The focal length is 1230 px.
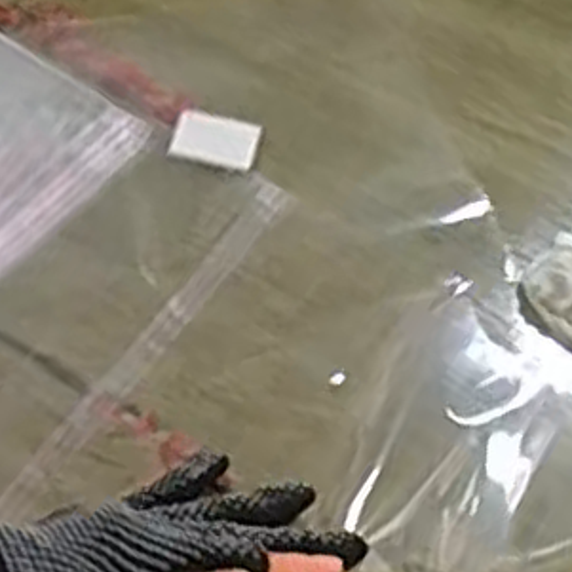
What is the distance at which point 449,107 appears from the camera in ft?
2.031

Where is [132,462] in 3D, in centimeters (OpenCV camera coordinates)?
(-6.2, 7.1, 49.9)

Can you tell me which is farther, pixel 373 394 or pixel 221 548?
pixel 373 394

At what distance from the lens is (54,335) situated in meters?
0.525

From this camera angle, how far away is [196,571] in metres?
0.395

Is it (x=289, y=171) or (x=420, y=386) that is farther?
(x=289, y=171)

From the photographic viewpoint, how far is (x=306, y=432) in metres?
0.510

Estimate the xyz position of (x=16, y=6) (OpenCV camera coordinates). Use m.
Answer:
(-0.141, -0.146, 0.636)

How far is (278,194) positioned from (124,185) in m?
0.071

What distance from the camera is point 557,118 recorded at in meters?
0.620

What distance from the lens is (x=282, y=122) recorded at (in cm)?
60.2

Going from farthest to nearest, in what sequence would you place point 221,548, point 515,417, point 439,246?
1. point 439,246
2. point 515,417
3. point 221,548

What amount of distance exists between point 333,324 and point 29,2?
0.810ft

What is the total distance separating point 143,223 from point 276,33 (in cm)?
14.6

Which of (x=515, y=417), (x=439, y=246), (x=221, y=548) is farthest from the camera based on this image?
(x=439, y=246)

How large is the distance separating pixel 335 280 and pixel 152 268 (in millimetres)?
81

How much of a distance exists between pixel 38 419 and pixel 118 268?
3.14 inches

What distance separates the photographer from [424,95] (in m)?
0.624

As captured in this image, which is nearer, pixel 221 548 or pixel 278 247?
pixel 221 548

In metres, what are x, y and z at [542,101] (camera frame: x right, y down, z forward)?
(0.130, -0.094, 0.627)

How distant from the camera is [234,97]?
24.12 inches

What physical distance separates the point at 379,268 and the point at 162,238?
3.87 inches

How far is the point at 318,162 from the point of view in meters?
0.587
